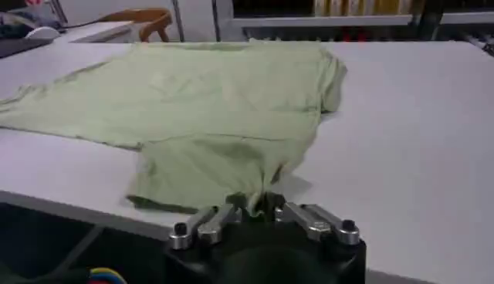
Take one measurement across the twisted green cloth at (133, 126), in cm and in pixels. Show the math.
Physical span ≈ 43.6 cm
Edges: (21, 129), (317, 123)
Span in pixels = sqrt((317 - 21)^2 + (129 - 123)^2) = 296 px
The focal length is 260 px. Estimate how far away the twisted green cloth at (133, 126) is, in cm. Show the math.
Distance from the camera = focal length * physical span / span in pixels = 260 * 43.6 / 296 = 38.3 cm
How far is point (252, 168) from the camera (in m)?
0.265
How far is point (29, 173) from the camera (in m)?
0.295
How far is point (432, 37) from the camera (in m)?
1.080
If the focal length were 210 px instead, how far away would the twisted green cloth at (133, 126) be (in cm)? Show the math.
Distance from the camera = focal length * physical span / span in pixels = 210 * 43.6 / 296 = 30.9 cm
